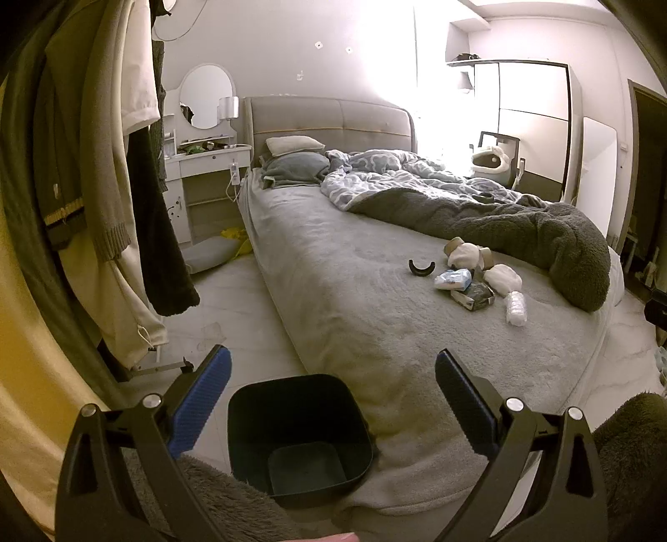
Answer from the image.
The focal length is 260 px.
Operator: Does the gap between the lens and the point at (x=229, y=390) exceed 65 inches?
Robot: no
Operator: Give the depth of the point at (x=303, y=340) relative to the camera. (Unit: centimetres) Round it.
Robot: 63 centimetres
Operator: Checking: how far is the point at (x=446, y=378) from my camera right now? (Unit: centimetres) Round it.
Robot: 9 centimetres
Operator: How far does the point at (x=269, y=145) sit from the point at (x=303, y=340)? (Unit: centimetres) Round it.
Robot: 138 centimetres
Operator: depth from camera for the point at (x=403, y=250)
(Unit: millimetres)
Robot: 562 millimetres
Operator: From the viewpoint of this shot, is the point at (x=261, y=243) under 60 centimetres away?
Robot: no
